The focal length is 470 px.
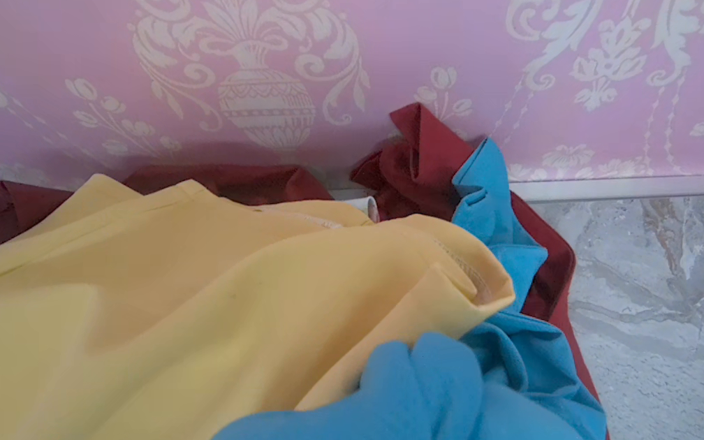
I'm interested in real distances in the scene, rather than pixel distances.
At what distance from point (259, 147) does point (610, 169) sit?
357 mm

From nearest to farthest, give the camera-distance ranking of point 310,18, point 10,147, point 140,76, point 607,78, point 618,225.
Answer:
point 310,18
point 607,78
point 140,76
point 618,225
point 10,147

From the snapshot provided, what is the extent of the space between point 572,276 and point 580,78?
155mm

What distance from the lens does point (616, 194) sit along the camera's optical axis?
0.45m

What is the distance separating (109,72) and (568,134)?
0.40m

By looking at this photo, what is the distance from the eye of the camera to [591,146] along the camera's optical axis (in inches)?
16.86

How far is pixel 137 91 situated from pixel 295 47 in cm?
14.6

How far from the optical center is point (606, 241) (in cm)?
42.6

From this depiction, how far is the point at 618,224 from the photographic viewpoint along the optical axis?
0.43m

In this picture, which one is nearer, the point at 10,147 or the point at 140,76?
the point at 140,76

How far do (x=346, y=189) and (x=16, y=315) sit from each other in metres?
0.31

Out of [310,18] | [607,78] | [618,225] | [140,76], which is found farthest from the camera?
[618,225]

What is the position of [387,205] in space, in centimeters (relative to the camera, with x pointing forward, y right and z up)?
(43.8, 3.6, 1.4)

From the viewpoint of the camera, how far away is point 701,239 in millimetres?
413

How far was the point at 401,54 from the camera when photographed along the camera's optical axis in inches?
13.82

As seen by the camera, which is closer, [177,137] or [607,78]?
[607,78]

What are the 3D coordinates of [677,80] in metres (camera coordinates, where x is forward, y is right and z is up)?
(0.349, 0.270, 0.108)

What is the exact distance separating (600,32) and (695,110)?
14.1cm

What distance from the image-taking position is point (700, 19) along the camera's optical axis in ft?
0.98

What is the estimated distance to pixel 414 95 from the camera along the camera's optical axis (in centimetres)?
38.7

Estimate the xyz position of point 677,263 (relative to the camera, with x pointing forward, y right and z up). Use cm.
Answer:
(40.7, 30.5, -3.8)

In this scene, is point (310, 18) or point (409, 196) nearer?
point (310, 18)

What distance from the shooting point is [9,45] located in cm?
37.5
